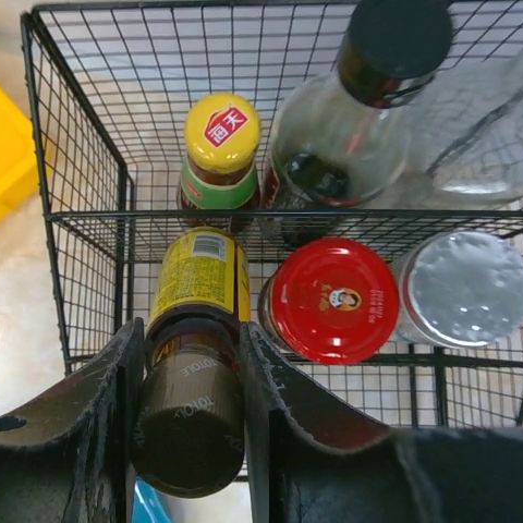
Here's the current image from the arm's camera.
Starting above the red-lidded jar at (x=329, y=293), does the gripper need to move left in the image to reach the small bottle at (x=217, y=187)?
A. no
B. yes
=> B
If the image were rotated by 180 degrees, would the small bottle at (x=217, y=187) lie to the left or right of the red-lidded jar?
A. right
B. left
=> A
